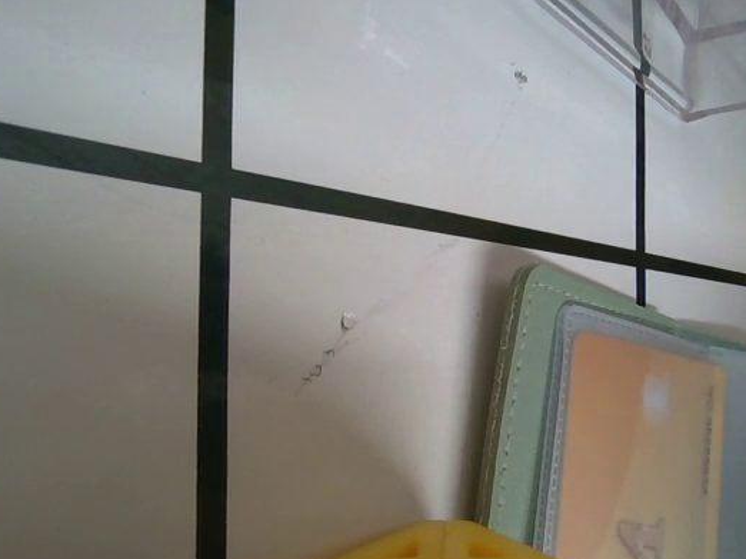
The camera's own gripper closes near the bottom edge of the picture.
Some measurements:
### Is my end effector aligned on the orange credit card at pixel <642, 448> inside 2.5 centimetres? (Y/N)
N.

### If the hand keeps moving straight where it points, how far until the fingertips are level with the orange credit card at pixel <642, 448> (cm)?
2.8 centimetres.

